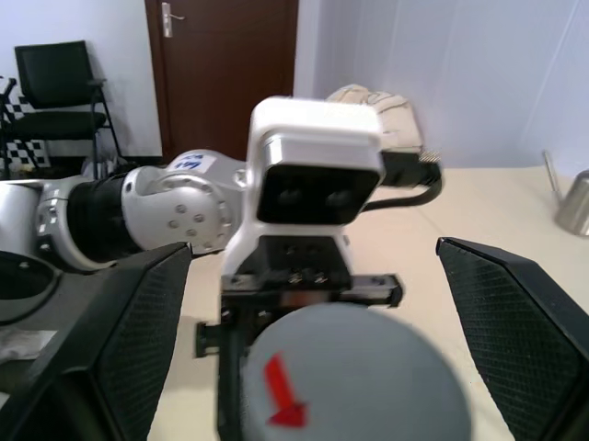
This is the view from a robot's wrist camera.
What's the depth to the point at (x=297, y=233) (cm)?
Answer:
15.6
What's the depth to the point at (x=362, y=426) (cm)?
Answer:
6.8
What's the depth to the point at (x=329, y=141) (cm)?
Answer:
12.5
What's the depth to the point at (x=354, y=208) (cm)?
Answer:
14.6
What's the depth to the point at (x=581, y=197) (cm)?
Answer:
53.0
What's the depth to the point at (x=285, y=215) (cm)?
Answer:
14.5
